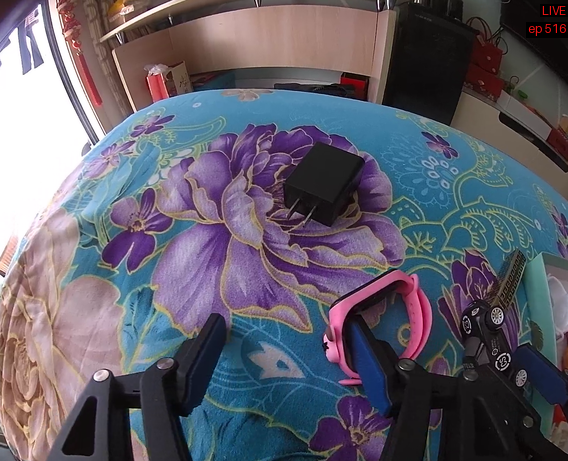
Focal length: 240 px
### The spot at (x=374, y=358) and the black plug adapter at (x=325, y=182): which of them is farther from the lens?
black plug adapter at (x=325, y=182)

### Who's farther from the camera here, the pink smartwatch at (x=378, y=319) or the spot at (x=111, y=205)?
spot at (x=111, y=205)

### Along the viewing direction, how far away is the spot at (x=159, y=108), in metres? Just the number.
0.300

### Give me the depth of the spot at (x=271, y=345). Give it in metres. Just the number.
0.109

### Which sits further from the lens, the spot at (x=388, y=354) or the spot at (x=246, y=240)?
spot at (x=246, y=240)

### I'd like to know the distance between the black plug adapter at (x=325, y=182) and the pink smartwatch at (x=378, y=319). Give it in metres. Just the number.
0.089

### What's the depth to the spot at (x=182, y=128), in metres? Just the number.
0.247

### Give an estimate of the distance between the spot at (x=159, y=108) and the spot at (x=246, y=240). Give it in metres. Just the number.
0.311

